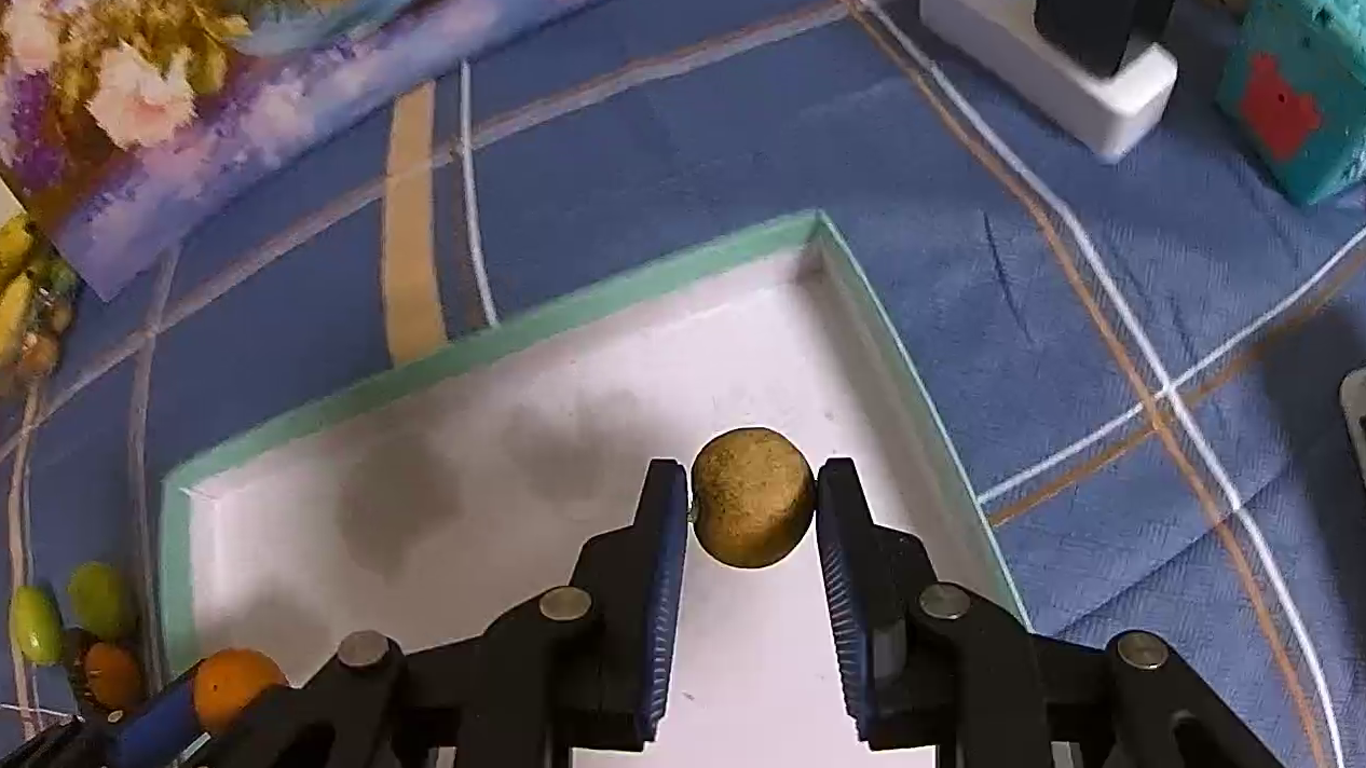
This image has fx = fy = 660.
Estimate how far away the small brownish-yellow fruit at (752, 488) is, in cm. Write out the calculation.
Real size ≈ 2.6 cm
Opposite edges: (752, 427), (752, 567)
Apparent size = 567 - 427 = 140 px
Distance = focal length · real size / apparent size = 660 · 2.6 / 140 = 12.3 cm
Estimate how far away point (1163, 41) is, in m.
0.254
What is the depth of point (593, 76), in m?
0.292
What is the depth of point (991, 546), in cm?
14.6
